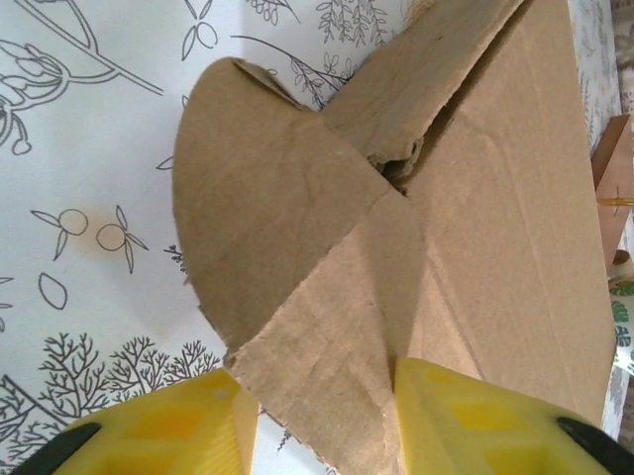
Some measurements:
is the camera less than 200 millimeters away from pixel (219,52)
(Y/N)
Y
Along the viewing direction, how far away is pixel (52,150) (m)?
About 0.09 meters.
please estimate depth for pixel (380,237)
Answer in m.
0.09 meters, roughly.
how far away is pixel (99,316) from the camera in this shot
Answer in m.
Pixel (99,316) sits about 0.10 meters away.
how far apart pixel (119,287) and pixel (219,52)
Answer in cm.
Estimated: 7 centimeters.
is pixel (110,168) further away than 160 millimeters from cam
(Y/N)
N
